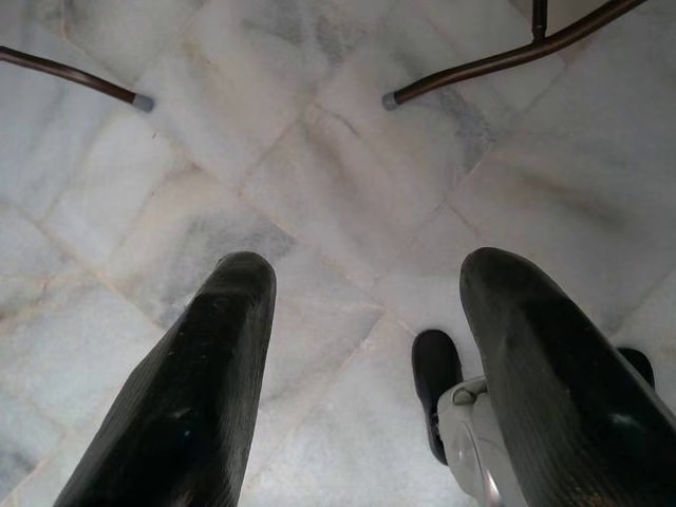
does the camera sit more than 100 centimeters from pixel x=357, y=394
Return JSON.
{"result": false}
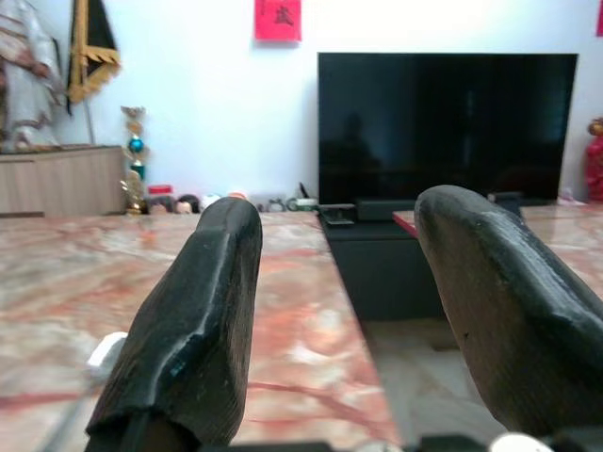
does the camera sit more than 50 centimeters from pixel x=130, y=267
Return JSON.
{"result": true}
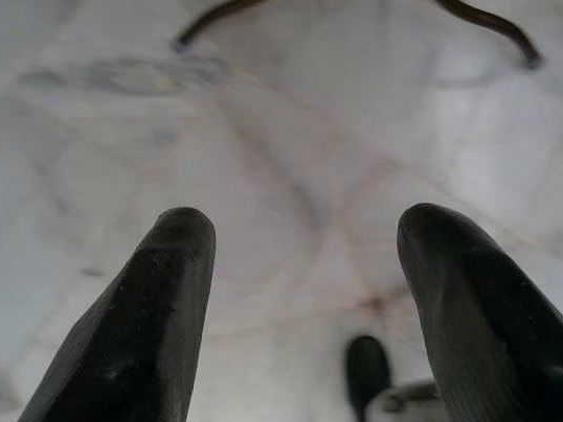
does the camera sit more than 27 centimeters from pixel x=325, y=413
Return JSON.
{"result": true}
